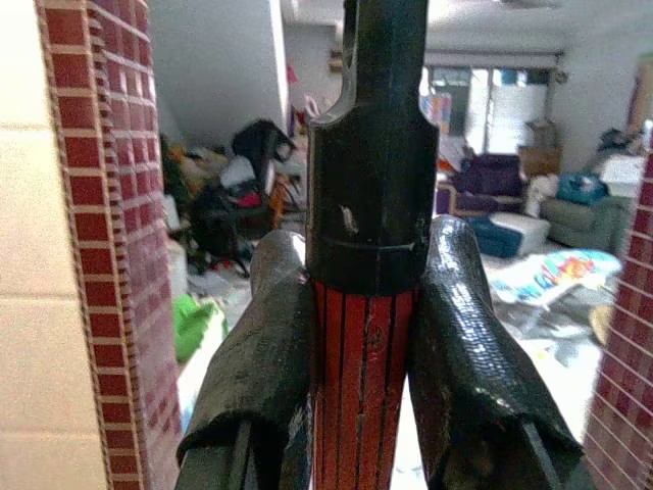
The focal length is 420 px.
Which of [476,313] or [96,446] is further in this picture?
[96,446]

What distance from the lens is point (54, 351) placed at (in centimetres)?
63.1

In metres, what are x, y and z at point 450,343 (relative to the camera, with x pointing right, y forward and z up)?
(0.019, 0.065, -0.016)

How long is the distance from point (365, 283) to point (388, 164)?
20 millimetres

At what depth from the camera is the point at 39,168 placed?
0.56 m

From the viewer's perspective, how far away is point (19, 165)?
559mm

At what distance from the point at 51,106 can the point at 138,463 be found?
535 millimetres

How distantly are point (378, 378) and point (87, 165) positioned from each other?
1.892 ft

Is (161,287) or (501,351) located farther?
(161,287)

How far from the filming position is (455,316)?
0.07 m

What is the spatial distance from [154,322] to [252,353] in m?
0.65

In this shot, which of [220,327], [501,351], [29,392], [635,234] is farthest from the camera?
[220,327]

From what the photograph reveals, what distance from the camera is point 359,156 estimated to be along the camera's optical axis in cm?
6.5

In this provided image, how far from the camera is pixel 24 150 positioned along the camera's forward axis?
21.73 inches

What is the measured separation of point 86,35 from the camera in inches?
19.30

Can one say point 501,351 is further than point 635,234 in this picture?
No

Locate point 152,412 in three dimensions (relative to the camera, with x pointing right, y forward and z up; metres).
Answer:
(-0.276, 0.650, -0.270)

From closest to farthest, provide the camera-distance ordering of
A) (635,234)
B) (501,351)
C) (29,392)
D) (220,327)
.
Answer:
1. (501,351)
2. (29,392)
3. (635,234)
4. (220,327)

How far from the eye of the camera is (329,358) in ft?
0.26

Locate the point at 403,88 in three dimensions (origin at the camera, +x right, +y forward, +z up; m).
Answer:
(0.011, 0.063, 0.023)

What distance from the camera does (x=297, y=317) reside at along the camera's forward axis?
7.0cm

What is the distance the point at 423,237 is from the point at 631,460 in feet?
3.07

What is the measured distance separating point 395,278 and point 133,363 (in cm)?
64.0
